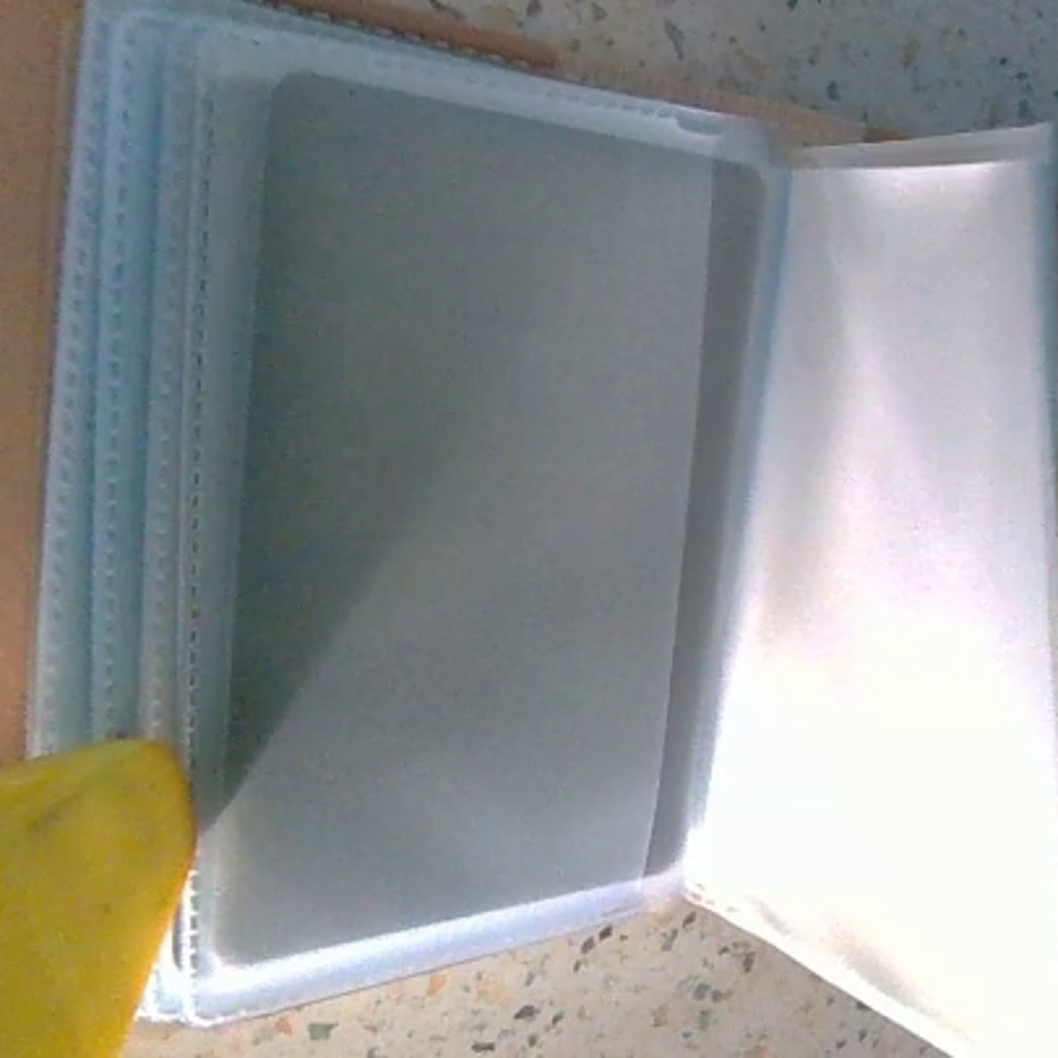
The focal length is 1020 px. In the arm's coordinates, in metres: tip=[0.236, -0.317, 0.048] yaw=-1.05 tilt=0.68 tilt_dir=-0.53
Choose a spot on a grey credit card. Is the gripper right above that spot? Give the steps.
Grey credit card: at (462, 538)
Where the gripper would land: (541, 698)
Offset right in the image ≈ -0.008 m
Offset up in the image ≈ 0.020 m
Image right, in the arm's axes = (cos(yaw), sin(yaw)) = (cos(-1.05), sin(-1.05)) = (0.498, -0.867)
Image up, in the arm's axes = (-sin(yaw), cos(yaw)) = (0.867, 0.498)
Move = offset right × image right + offset up × image up = -0.008 × (0.498, -0.867) + 0.020 × (0.867, 0.498) = (0.013, 0.017) m
Target = tip + move = (0.236, -0.317) + (0.013, 0.017) = (0.249, -0.300) m
Length of the move = √(0.013² + 0.017²) = 0.021 m
Lined up (within 0.02 m)? 0.021 ≥ 0.02, so no
